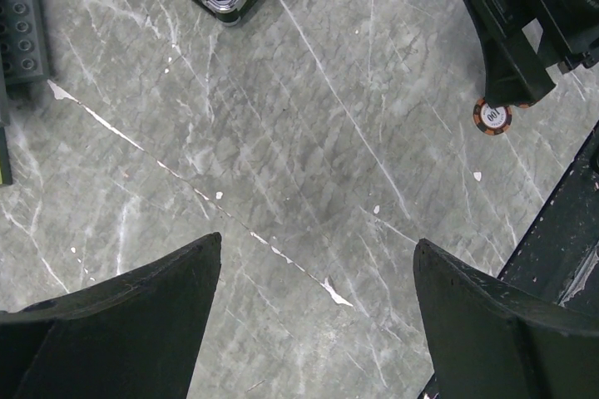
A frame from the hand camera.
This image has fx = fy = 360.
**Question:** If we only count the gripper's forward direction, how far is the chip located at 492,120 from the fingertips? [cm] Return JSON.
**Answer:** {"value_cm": 20.6}

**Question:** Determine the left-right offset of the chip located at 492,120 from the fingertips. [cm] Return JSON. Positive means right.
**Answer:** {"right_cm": 16.3}

